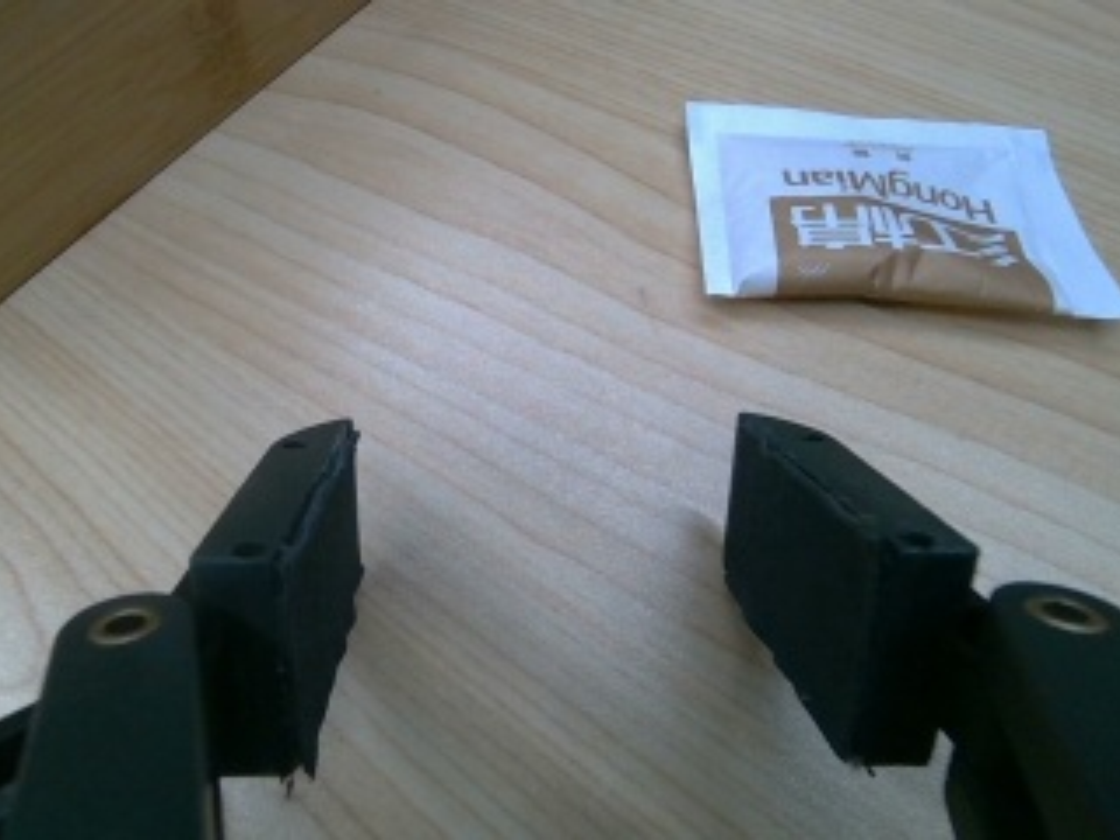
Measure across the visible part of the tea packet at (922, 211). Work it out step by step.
Real span ≈ 6.8 cm
Endpoints: (699, 198), (1080, 221)
Span in the image = √((1080 - 699)² + (221 - 198)²) = 382 px
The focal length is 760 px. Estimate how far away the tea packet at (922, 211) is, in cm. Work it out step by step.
Distance = focal length · real span / span in the image = 760 · 6.8 / 382 = 13.5 cm
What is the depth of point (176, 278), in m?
0.138
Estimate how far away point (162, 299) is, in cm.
13.6
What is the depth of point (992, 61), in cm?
15.9
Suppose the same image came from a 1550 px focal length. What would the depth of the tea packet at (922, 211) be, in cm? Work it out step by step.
Distance = focal length · real span / span in the image = 1550 · 6.8 / 382 = 27.6 cm
